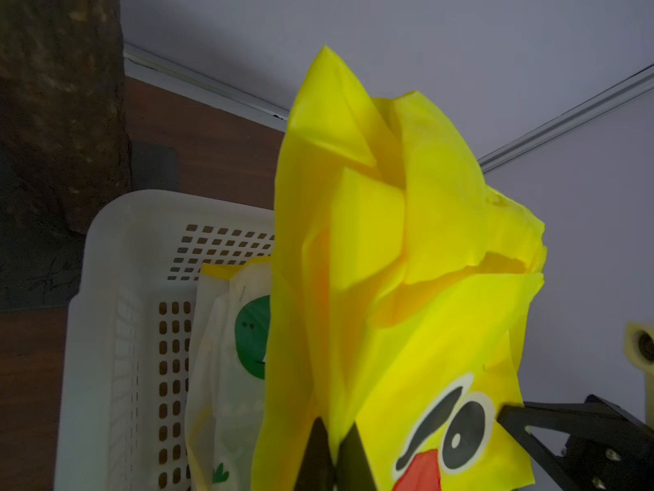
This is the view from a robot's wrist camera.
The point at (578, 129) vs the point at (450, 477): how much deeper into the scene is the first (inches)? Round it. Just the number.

15

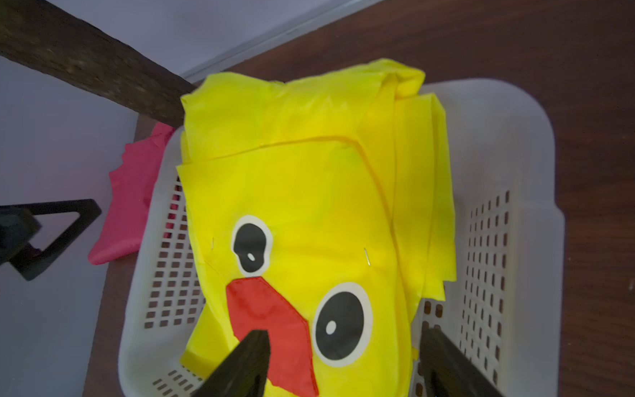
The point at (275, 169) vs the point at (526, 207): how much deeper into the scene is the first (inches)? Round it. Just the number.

3

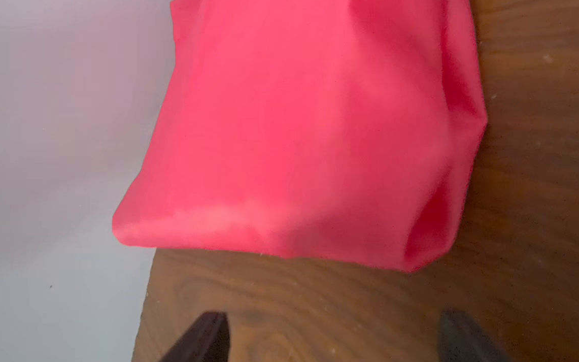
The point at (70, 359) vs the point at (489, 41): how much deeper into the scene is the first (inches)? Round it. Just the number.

9

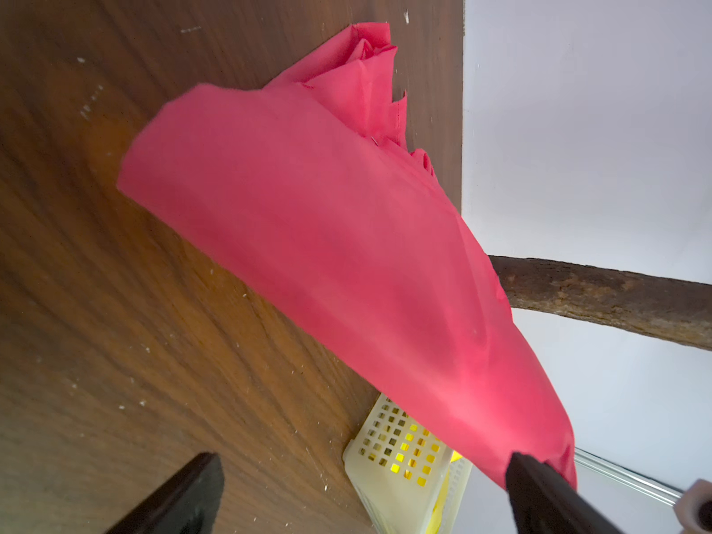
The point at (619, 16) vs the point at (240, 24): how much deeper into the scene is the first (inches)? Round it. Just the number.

7

